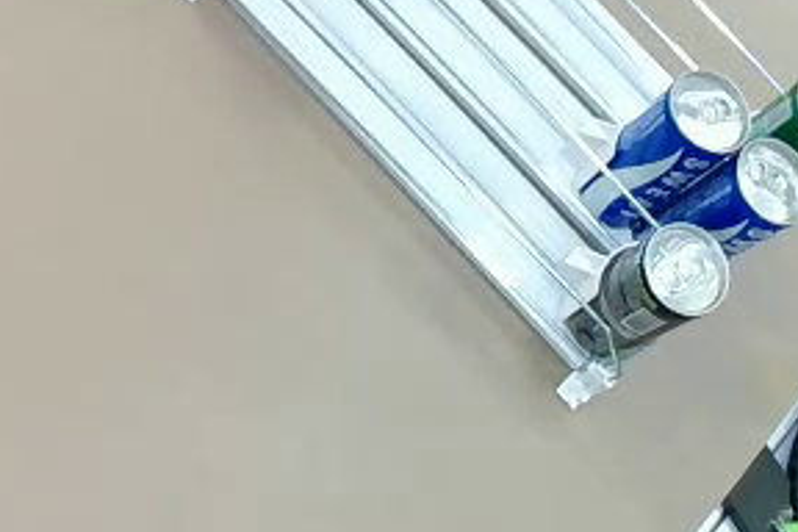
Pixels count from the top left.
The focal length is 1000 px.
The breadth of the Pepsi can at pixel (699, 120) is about 4.8 cm.
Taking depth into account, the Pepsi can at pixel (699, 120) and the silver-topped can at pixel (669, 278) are 9.0 cm apart.
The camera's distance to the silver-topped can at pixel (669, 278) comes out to 52.2 cm.
